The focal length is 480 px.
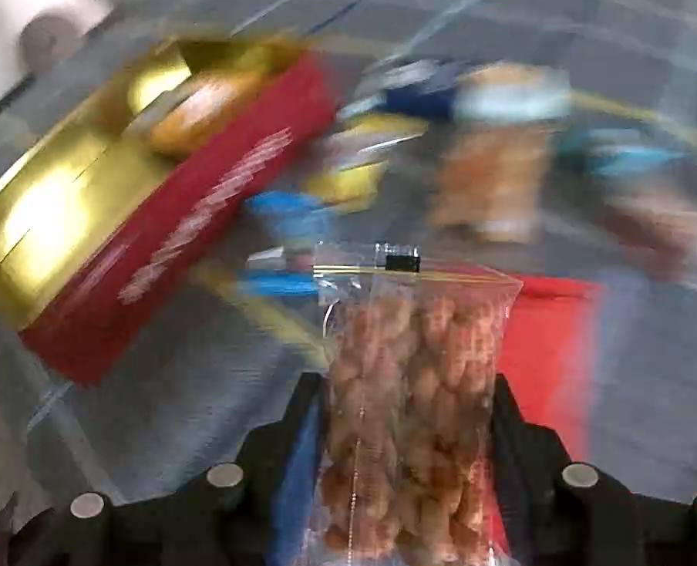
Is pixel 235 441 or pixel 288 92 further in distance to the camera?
pixel 288 92

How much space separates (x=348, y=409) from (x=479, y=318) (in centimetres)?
3.8

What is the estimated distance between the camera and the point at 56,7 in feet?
7.429

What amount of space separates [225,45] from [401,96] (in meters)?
0.150

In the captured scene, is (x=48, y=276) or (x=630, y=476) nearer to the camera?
(x=630, y=476)

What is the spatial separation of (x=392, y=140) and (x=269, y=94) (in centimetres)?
7.4

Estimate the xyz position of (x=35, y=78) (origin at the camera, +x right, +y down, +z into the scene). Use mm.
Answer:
(-2021, -1232, 2303)

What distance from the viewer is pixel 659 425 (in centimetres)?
14.3

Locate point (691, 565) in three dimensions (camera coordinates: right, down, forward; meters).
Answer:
(0.053, 0.047, 0.051)

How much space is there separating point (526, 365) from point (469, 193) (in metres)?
0.086

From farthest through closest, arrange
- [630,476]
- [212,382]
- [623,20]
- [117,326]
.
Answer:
1. [623,20]
2. [117,326]
3. [212,382]
4. [630,476]

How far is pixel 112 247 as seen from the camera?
0.657ft

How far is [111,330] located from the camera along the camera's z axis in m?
0.214

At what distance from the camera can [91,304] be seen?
201 mm

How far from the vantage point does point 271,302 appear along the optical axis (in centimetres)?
21.3

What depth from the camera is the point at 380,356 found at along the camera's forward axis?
10.6cm

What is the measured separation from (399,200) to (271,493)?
0.602 feet

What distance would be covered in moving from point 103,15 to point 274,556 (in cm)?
353.3

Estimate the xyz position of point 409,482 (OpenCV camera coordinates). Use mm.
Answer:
(12, 41, 91)

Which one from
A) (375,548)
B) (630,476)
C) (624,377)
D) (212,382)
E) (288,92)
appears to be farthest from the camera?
(288,92)

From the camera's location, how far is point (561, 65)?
286mm

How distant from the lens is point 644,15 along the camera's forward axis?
0.322m

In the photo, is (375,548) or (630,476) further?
(630,476)
